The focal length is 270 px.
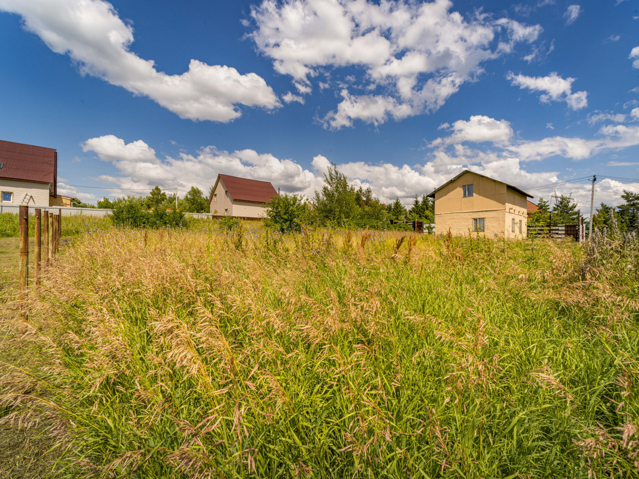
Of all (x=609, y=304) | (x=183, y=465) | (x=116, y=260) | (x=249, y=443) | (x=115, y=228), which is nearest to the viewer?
(x=183, y=465)

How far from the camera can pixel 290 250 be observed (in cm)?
556

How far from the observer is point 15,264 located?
7305 millimetres

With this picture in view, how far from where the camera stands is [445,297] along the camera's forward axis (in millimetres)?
3082

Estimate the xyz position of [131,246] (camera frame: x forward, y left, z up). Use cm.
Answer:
(624, 424, -16)

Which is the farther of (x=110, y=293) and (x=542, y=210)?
(x=542, y=210)

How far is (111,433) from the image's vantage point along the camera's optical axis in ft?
5.62

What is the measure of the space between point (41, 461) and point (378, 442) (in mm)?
2103

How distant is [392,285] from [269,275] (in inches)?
67.2

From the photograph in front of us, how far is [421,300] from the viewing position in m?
2.93

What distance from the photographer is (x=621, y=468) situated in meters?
1.21

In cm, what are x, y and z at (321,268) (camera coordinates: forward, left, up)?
(464, -6, -52)

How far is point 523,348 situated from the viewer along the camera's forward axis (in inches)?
84.7

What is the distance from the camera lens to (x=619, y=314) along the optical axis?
211 cm

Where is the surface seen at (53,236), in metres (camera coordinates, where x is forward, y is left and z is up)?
(6.45, 6.14, 0.06)

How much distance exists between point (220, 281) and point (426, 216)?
120 ft

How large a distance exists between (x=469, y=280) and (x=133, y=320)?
14.1 ft

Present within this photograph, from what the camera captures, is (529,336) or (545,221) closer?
(529,336)

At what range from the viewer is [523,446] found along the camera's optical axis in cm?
138

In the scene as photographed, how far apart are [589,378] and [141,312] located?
3.89 metres

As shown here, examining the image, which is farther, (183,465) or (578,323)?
(578,323)

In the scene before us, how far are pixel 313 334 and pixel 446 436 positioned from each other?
2.74 ft

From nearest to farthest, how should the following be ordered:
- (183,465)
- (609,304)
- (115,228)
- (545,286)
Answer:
(183,465) → (609,304) → (545,286) → (115,228)
